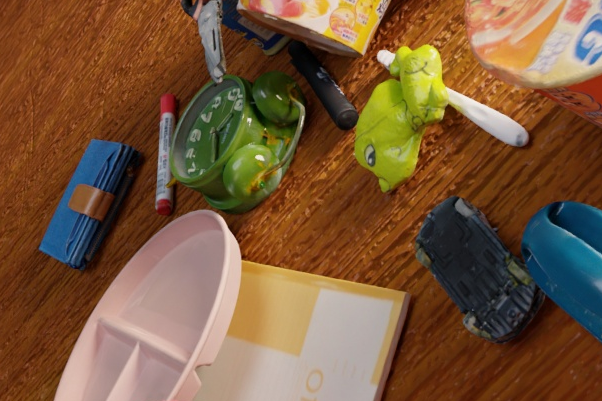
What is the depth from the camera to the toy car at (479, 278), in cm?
55.0
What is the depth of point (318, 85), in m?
0.76
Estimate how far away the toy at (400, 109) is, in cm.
65.4
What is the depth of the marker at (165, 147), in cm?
89.8
